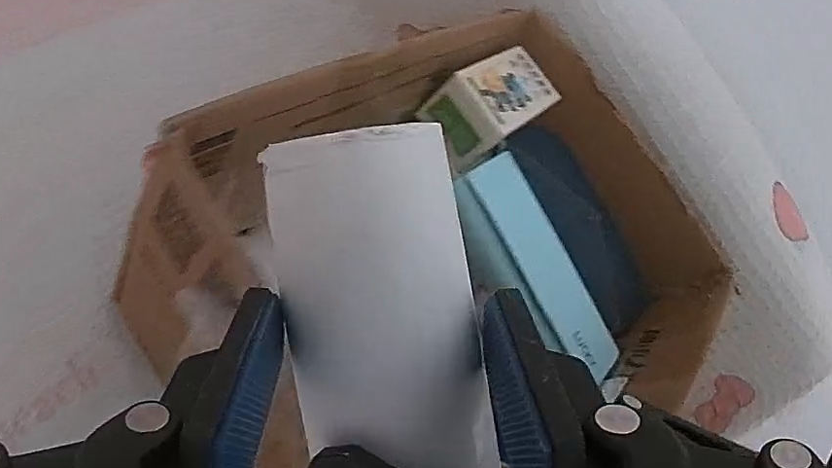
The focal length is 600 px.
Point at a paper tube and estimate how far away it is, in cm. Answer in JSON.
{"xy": [365, 227], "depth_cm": 10.5}
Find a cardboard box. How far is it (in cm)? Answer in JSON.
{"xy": [203, 196], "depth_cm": 20.4}
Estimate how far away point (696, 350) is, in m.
0.313
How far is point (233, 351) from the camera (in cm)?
9.7
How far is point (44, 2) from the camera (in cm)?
40.7
